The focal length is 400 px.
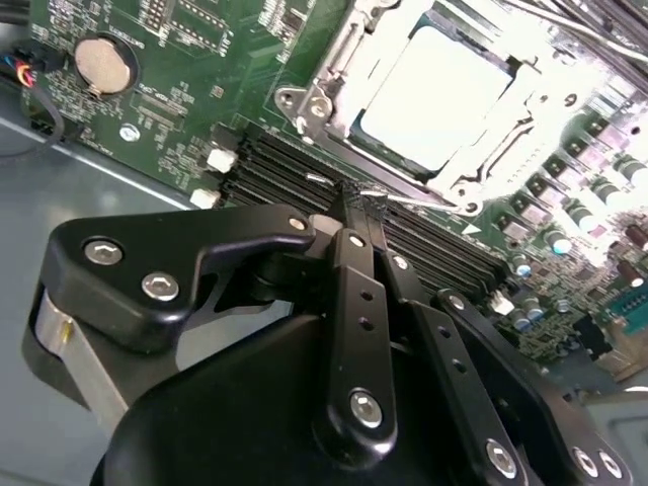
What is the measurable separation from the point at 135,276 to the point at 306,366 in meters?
0.035

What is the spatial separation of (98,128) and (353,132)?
108 millimetres

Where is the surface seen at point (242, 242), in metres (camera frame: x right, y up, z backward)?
(-0.019, 0.000, -0.095)

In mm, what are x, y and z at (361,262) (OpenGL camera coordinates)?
(11, -6, -109)

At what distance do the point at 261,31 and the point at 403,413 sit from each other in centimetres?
13.4

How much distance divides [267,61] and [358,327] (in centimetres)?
11.3

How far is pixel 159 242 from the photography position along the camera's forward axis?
0.081 meters

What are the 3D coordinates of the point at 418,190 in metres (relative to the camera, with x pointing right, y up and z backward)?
(0.042, 0.022, -0.176)

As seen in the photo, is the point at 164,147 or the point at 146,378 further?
the point at 164,147

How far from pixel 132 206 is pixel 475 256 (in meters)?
0.158

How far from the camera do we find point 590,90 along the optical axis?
15.0 centimetres

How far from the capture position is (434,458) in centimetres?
6.8

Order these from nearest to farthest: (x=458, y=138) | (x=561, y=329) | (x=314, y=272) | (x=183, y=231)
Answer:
(x=183, y=231)
(x=314, y=272)
(x=458, y=138)
(x=561, y=329)

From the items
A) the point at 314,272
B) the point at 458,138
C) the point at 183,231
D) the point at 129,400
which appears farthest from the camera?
the point at 458,138

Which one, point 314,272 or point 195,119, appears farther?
point 195,119

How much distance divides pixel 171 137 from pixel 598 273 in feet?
0.702

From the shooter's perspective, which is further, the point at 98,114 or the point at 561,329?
the point at 561,329

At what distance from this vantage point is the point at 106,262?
0.071 metres

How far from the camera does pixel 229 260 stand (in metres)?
0.094

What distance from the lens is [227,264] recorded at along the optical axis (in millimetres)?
95

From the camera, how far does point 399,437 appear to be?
0.068m

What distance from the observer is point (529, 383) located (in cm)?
9.3

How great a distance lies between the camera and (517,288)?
0.185m
